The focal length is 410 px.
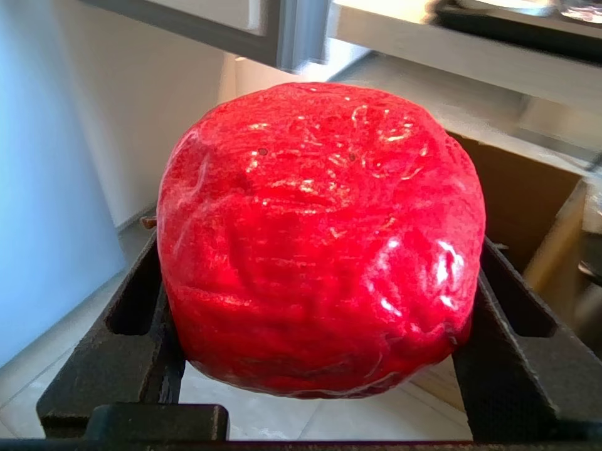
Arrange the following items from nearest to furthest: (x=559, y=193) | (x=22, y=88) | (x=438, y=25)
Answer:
(x=438, y=25) < (x=22, y=88) < (x=559, y=193)

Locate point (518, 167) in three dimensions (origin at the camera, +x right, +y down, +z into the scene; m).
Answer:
(0.568, -0.153, 1.101)

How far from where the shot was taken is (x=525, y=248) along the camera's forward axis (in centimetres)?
122.5

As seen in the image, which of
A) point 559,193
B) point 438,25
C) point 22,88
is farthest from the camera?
point 559,193

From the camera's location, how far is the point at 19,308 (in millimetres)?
922

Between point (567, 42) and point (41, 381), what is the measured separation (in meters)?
1.181

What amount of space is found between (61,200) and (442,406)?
102.6cm

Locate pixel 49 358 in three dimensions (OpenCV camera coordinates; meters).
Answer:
(-0.641, 0.340, 1.003)

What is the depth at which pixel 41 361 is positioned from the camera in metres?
0.996

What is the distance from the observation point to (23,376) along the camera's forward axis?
96.7 centimetres

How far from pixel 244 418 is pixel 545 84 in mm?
881

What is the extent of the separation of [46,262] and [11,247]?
10.4cm

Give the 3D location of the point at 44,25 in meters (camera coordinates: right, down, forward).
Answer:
(-0.469, -0.367, 0.720)

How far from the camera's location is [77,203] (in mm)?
942

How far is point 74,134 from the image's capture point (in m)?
0.860

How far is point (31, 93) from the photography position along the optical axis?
0.747 meters

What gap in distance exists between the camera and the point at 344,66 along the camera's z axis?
2.258 meters

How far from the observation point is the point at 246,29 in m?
0.435

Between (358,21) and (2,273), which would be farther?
(2,273)

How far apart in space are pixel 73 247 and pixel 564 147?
2.018 m

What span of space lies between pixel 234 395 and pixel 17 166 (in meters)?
0.689

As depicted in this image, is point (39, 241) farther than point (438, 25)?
Yes
